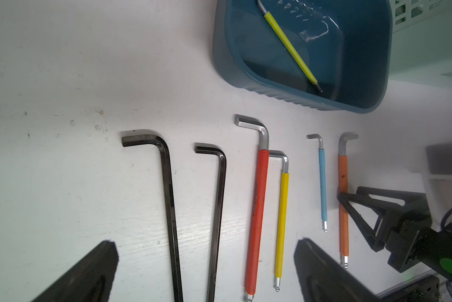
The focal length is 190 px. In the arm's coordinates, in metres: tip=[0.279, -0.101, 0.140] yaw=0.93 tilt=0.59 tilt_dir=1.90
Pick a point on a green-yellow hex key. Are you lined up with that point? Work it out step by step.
Green-yellow hex key: pixel (269, 17)
Where the gripper would land: (167, 189)
Offset right in the picture ≈ 0.134 m
Offset up in the picture ≈ 0.206 m
Picture right, in the arm's axes = (cos(yaw), sin(yaw)) = (cos(0.93), sin(0.93)) = (0.598, 0.802)
Picture up, in the arm's axes = (-sin(yaw), cos(yaw)) = (-0.802, 0.598)
Move = offset right × picture right + offset up × picture up = 0.134 × (0.598, 0.802) + 0.206 × (-0.802, 0.598) = (-0.085, 0.231) m
New position = tip + move = (0.279, -0.101) + (-0.085, 0.231) = (0.194, 0.130) m
Distance to move = √((-0.085)² + 0.231²) = 0.246 m
Lined up (within 0.02 m)? 0.246 ≥ 0.02, so no
